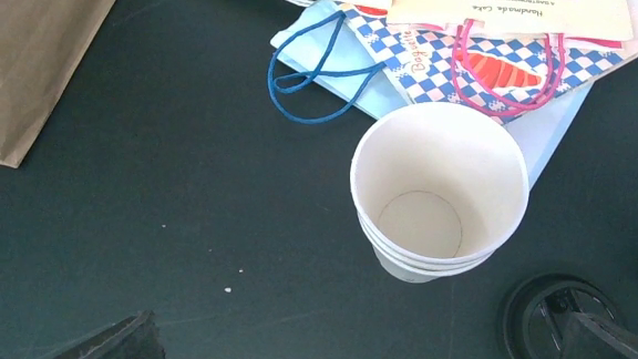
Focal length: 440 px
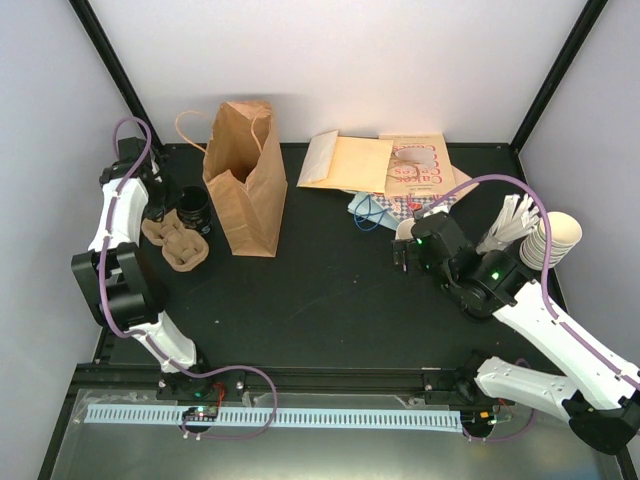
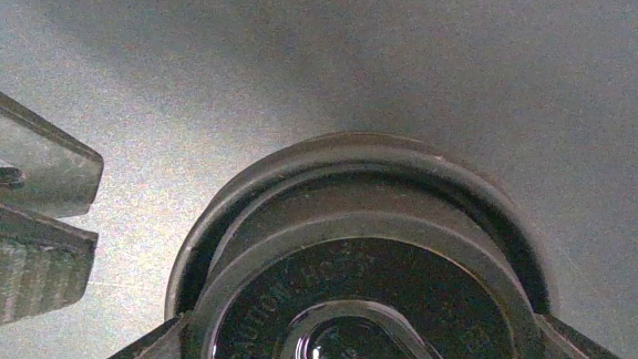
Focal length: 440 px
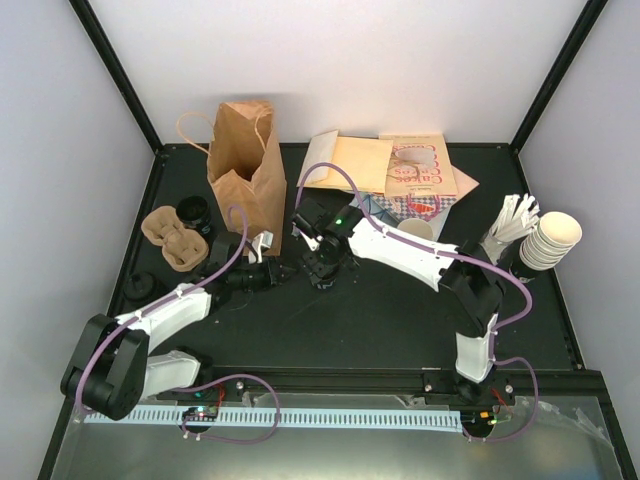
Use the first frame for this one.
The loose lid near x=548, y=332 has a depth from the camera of 29.5 cm.
